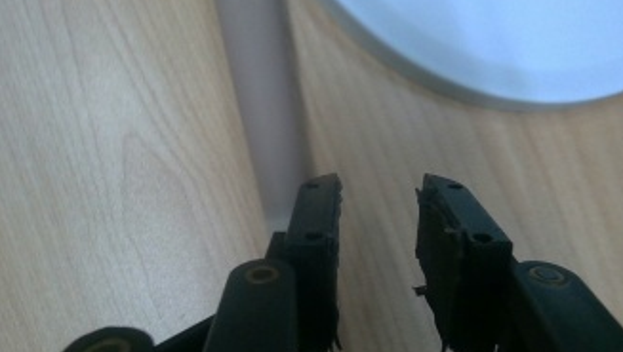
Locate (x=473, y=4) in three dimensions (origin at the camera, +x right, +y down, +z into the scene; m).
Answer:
(0.059, -0.062, 0.148)

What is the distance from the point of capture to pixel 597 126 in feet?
0.528

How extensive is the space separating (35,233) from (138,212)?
0.032 metres

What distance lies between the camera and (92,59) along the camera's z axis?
0.144 m

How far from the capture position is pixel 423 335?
149mm

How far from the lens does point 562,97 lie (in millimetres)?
148

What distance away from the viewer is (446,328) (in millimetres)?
77

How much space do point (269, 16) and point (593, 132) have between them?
0.135m

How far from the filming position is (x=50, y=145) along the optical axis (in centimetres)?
14.1

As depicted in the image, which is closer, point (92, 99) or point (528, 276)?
point (528, 276)

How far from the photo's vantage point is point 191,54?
0.147 m

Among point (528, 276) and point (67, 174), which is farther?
point (67, 174)

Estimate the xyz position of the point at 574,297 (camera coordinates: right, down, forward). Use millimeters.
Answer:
(41, 19, 61)

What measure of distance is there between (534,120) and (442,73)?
46 mm

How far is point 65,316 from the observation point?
0.453 ft

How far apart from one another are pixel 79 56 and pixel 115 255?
68 mm

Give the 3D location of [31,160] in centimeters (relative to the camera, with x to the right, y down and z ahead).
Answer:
(-9.1, -0.5, 14.0)

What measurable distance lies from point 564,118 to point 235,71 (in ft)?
0.423

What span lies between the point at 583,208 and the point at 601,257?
2.1 cm

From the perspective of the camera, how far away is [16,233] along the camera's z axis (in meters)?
0.138

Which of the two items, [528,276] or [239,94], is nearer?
[528,276]
